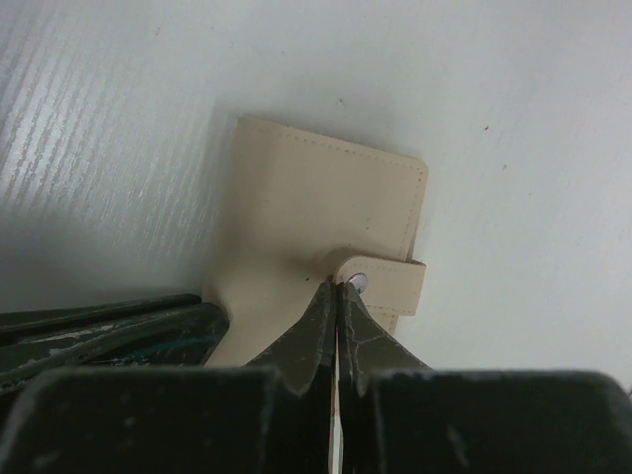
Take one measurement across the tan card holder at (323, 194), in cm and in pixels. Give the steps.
Actual size ≈ 7.7 cm
Edges: (218, 239), (423, 277)
Apparent size = sqrt((423 - 218)^2 + (277 - 239)^2) = 208 px
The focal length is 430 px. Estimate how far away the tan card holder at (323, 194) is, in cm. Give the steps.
Distance from the camera = focal length * actual size / apparent size = 430 * 7.7 / 208 = 15.9 cm
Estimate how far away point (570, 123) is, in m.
0.208
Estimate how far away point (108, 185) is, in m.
0.140
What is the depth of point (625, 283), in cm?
24.6
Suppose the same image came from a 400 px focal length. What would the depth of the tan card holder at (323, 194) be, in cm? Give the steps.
Distance from the camera = focal length * actual size / apparent size = 400 * 7.7 / 208 = 14.8 cm
